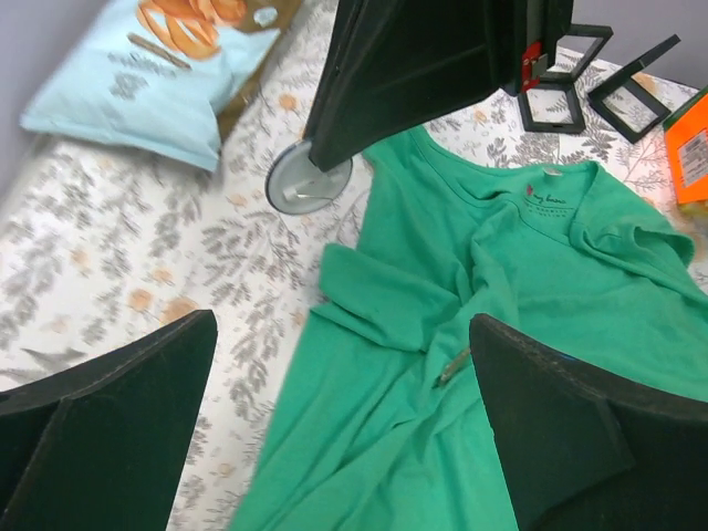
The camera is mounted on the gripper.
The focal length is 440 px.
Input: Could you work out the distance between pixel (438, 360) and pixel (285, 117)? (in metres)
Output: 0.291 meters
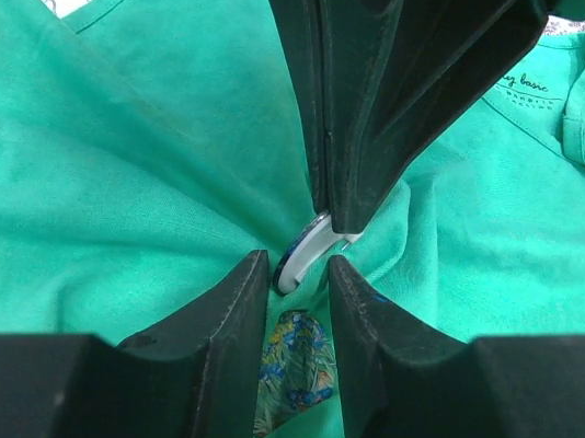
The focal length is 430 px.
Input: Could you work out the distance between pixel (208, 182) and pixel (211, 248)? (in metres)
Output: 0.025 meters
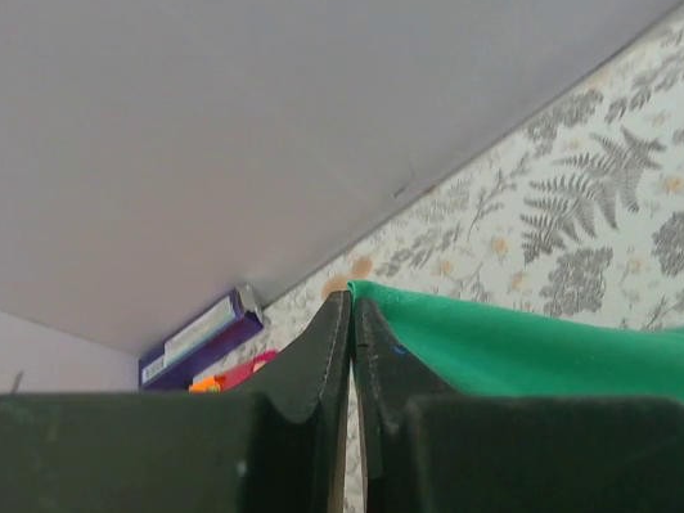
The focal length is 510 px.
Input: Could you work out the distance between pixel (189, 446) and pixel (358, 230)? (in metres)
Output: 0.574 meters
